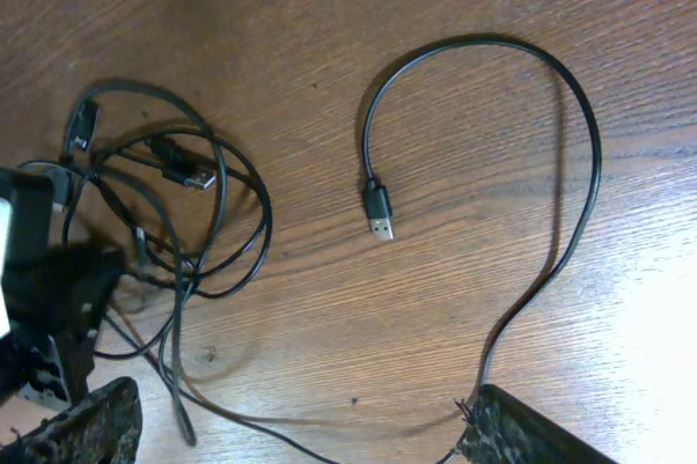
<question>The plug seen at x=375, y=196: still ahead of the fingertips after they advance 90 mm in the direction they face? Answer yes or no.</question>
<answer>Yes</answer>
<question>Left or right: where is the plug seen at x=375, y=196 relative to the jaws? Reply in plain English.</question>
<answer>To line up with the plug seen at x=375, y=196, the gripper must shift right.</answer>
